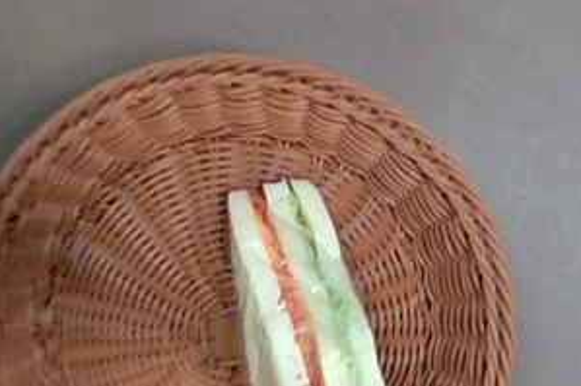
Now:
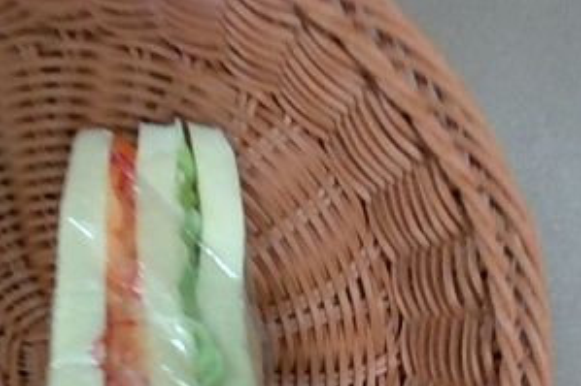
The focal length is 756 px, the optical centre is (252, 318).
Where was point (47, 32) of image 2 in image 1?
[199, 140]
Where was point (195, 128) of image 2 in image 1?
[293, 182]
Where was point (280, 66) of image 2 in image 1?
[337, 141]
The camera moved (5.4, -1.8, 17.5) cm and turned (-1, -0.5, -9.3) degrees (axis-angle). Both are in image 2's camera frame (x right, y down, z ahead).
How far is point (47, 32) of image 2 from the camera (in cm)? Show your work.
Same point in image 1: (199, 140)
Lens distortion: small
Corrected for the turn = (199, 140) rotated by (1, 0.5, 9.3) degrees = (236, 120)
Parallax in x = 236 - 47 = 189 px
Pixels from centre = 236 - 252 = -16 px
Depth = (focal length * move right - pixels from centre * move ahead) / parallax = (756 * 5.4 - (-16) * 17.5) / 189 = (4082.4 - (-280)) / 189 = 4362.4 / 189 = 23.1 cm
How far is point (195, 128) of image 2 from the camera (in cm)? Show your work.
Same point in image 1: (293, 182)
Lens distortion: small
Corrected for the turn = (293, 182) rotated by (1, 0.5, 9.3) degrees = (322, 177)
Parallax in x = 322 - 195 = 127 px
Pixels from centre = 322 - 252 = 70 px
Depth = (focal length * move right - pixels from centre * move ahead) / parallax = (756 * 5.4 - 70 * 17.5) / 127 = (4082.4 - 1225) / 127 = 2857.4 / 127 = 22.5 cm
